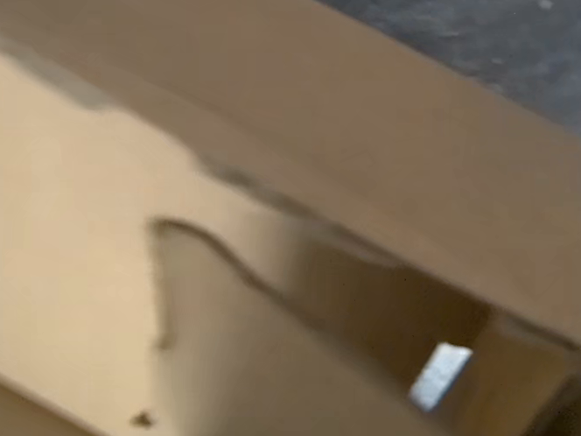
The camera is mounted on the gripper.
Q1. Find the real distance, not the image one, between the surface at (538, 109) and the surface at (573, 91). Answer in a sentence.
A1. It comes to 0.9 cm.

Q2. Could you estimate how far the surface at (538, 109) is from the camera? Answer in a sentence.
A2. It's roughly 12.7 cm from the lens.

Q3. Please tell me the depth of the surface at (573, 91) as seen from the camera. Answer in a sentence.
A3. The camera is 12.3 cm from the surface at (573, 91).

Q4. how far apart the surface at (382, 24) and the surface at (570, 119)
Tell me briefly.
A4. Looks like 4.8 cm.

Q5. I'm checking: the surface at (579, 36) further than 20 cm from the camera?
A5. Nope

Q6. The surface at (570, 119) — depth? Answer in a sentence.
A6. The depth is 12.5 cm.

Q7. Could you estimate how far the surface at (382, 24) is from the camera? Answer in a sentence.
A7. I'd say 13.4 cm.

